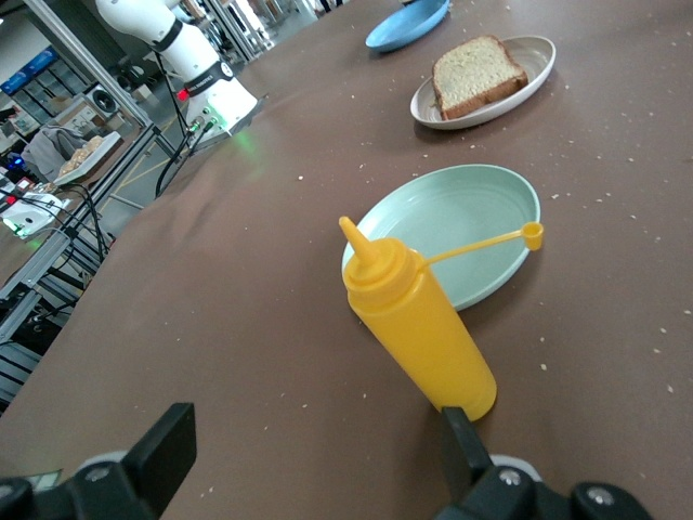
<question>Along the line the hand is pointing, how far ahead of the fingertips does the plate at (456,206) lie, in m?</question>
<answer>Around 0.291 meters to go.</answer>
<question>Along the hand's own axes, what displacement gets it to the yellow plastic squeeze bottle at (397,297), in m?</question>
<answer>Move 0.036 meters to the right, 0.036 meters up and 0.052 meters forward.</answer>
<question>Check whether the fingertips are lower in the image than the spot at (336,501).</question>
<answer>No.</answer>
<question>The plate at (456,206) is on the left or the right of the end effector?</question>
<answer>right</answer>
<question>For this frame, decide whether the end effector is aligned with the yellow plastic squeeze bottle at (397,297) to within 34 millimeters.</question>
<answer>No</answer>
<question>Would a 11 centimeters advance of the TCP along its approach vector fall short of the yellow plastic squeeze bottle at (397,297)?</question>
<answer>No</answer>
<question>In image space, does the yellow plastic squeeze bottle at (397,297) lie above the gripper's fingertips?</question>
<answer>Yes.</answer>
